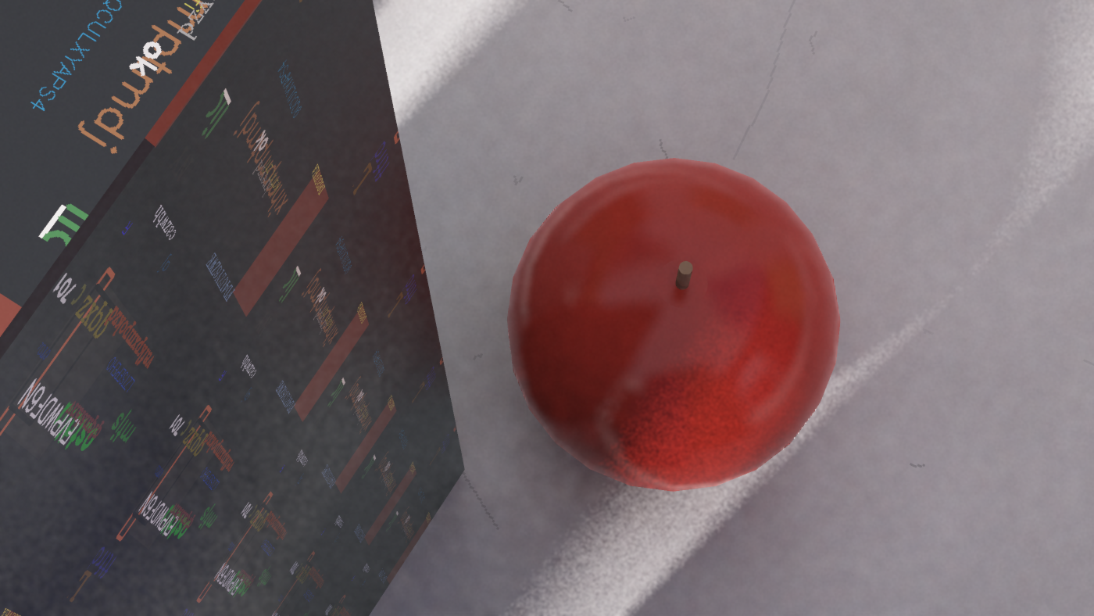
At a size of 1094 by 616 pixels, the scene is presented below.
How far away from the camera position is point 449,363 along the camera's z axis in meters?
0.442

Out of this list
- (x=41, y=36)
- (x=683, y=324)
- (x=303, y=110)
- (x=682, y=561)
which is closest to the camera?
(x=41, y=36)

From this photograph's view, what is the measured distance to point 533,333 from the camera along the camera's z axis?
396 mm

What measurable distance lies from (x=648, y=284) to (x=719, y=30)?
3.85 inches

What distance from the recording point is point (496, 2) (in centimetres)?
46.4

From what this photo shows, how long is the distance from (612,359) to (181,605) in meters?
0.132

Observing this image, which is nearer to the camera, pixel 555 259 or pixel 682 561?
pixel 555 259

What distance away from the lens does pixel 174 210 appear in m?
0.183

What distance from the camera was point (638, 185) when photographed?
0.397m

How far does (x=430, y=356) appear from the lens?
0.331 meters

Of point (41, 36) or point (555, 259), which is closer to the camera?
point (41, 36)

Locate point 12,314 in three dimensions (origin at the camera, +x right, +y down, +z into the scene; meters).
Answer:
(-0.042, 0.001, 0.166)

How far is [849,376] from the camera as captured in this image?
44.2 centimetres

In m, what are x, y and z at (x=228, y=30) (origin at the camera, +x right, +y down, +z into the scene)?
(-0.026, -0.023, 0.172)

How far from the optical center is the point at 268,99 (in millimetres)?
190

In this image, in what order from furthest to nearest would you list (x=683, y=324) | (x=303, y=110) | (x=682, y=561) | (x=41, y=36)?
(x=682, y=561) → (x=683, y=324) → (x=303, y=110) → (x=41, y=36)

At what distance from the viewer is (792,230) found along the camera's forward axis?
0.398 meters

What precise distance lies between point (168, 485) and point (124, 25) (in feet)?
0.243

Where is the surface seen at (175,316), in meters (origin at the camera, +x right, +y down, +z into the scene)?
(-0.036, 0.001, 0.200)

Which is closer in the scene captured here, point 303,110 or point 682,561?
point 303,110

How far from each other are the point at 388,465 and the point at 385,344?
60mm

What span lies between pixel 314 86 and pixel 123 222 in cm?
3.2

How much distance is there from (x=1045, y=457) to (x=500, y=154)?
0.434ft
